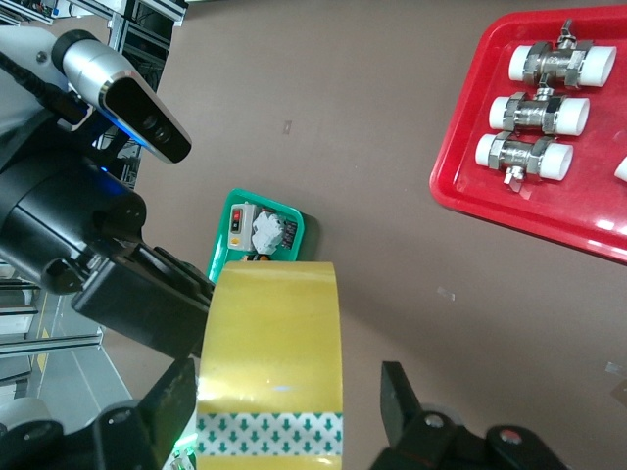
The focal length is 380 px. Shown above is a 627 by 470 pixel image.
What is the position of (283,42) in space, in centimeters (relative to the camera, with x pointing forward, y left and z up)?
(85.7, 7.4, 44.1)

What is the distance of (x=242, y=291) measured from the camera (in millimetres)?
181

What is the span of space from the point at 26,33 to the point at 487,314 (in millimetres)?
538

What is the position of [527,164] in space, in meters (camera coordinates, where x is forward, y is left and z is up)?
(0.447, -0.251, 0.085)

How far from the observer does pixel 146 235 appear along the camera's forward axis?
122.8 cm

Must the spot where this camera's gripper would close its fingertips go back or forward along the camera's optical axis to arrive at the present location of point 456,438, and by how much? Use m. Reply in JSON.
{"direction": "back", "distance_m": 0.059}

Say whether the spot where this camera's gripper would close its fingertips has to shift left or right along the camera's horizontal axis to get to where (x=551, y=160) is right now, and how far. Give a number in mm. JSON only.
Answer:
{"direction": "right", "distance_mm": 280}

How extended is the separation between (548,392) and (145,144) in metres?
0.510

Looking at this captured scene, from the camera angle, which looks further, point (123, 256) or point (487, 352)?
point (487, 352)

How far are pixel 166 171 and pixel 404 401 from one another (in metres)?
1.201

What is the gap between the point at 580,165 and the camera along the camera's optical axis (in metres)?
0.450

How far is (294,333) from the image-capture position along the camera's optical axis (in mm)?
166

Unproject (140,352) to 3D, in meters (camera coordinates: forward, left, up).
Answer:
(1.175, 0.547, -0.360)

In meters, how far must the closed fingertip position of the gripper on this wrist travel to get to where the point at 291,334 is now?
0.017

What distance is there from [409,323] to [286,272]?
43.3cm

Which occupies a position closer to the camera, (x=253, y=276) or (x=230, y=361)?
(x=230, y=361)

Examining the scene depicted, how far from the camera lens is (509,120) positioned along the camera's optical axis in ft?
1.535

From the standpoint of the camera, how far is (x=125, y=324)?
21.2cm

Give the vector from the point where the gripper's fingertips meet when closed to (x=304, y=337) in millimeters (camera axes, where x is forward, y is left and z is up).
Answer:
(2, -6, 16)

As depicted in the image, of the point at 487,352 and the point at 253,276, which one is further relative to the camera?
the point at 487,352

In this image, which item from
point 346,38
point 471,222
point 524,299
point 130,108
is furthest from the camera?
point 346,38

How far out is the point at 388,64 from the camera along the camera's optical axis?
65.7 cm

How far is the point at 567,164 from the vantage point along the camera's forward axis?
0.444 meters

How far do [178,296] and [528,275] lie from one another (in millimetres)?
434

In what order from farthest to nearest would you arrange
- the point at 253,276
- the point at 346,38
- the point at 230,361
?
the point at 346,38 > the point at 253,276 > the point at 230,361

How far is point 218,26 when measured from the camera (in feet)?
3.471

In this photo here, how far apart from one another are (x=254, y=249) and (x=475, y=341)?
0.464 metres
